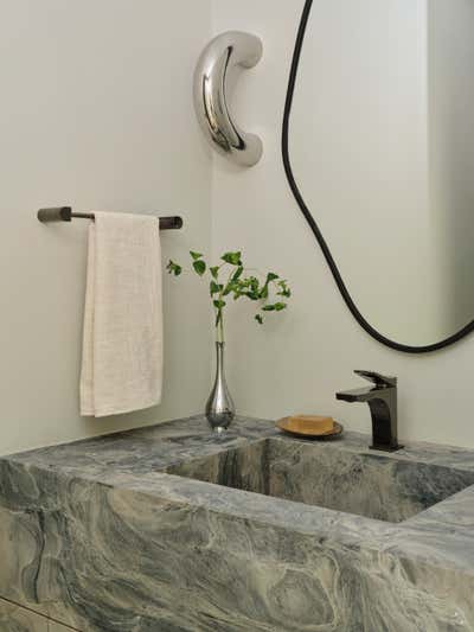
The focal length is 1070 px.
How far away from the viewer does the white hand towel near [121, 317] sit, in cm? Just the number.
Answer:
212.4
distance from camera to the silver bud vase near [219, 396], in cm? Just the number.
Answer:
222.3
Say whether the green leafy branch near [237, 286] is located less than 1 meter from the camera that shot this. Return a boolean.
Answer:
False
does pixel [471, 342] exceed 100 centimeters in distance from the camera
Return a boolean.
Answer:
True
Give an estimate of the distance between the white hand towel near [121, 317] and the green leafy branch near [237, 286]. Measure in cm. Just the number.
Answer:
25.5
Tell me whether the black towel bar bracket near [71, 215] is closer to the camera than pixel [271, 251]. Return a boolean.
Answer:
True
